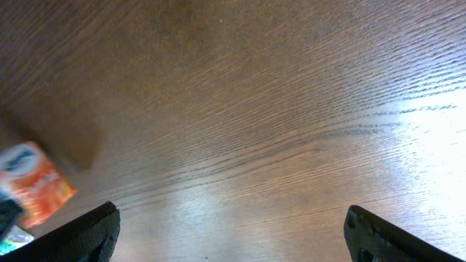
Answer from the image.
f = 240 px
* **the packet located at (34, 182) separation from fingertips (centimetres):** 24.5
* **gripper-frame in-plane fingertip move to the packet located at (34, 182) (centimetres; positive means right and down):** (-19.9, 7.5)
